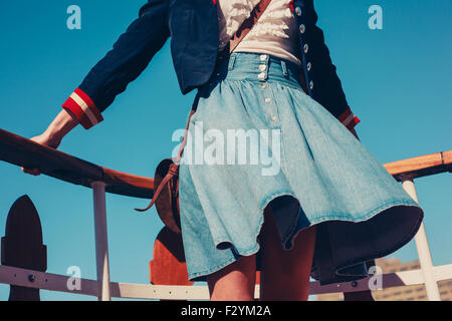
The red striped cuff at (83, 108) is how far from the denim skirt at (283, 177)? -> 0.67 metres.
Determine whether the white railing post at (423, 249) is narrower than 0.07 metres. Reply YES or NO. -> YES.
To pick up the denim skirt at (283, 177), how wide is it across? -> 0.65 metres.
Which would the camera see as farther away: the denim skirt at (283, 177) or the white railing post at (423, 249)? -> The white railing post.
